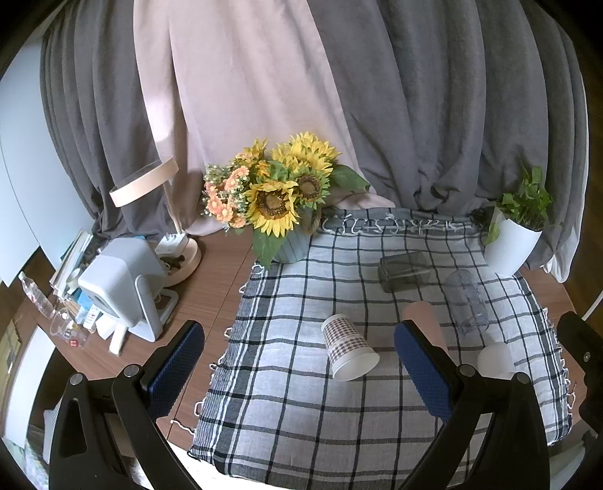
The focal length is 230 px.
Prompt: Could you estimate how far the checked paper cup at (349, 349) is from the camera?
Response: around 0.301 m

Prompt: Pixel (420, 267) and the lamp at (151, 189): which of them is farther from the lens?
Response: pixel (420, 267)

Prompt: In this picture, how far from the camera is the pink cup at (424, 317)?
Response: around 0.320 m

Prompt: How far away from the viewer does pixel (115, 253) sit?
Response: around 0.364 m

Prompt: Depth ordering question: the wooden table at (211, 287) in front of pixel (193, 166) relative to the camera?
Response: yes

Prompt: depth check: pixel (182, 282) beyond pixel (396, 85)?
Response: yes

